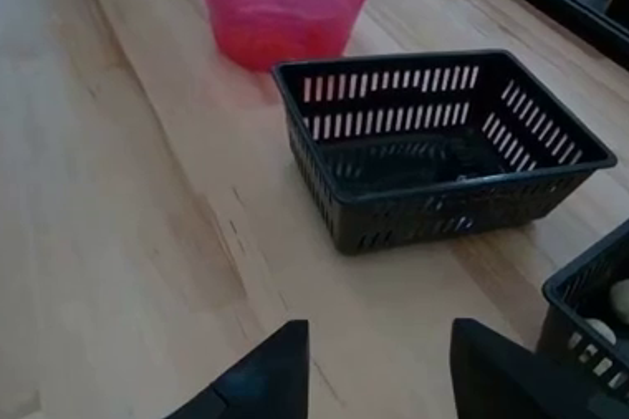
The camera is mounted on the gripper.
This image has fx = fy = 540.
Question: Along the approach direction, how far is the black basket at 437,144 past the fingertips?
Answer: I'd say 25.0 centimetres.

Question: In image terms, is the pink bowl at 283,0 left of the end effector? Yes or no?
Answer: Yes

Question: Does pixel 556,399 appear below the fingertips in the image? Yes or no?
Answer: Yes.

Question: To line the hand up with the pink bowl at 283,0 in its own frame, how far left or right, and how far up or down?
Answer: It's 4.6 centimetres to the left and 8.8 centimetres up.

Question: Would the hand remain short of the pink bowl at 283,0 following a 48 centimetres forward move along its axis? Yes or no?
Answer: No

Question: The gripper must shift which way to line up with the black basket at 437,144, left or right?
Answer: For the black basket at 437,144, it's right.

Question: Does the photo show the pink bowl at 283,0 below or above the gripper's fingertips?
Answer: In the photo, the pink bowl at 283,0 is above the gripper's fingertips.

